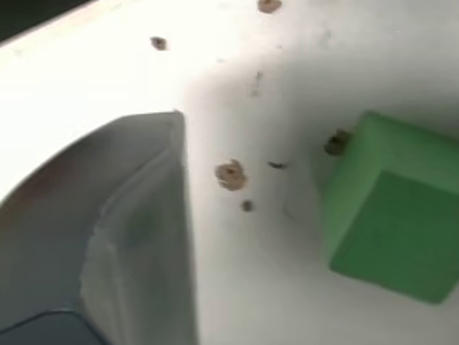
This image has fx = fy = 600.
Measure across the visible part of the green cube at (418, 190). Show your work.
Real span ≈ 5.6 cm
Edges: (385, 289), (438, 133)
Span in pixels = √((438 − 385)² + (289 − 133)²) = 165 px
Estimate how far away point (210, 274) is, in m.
0.249
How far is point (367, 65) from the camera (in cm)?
19.5
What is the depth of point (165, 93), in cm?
21.0
